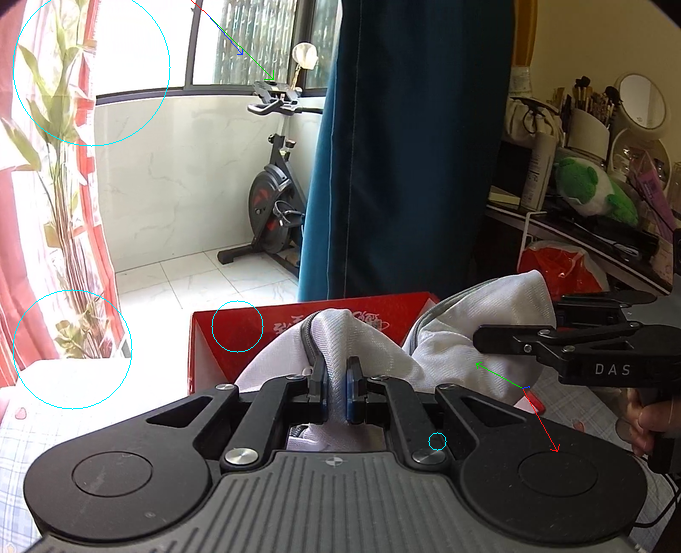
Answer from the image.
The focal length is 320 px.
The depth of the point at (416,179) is 43.2 cm.
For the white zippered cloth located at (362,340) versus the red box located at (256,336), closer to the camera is the white zippered cloth.
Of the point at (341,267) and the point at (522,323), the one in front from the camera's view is the point at (522,323).
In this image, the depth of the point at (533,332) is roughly 16.6 cm.
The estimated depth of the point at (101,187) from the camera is 135.7 cm.
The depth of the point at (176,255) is 183.5 cm.
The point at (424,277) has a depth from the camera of 52.7 cm.
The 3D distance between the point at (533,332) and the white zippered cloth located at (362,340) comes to 11.0 cm.
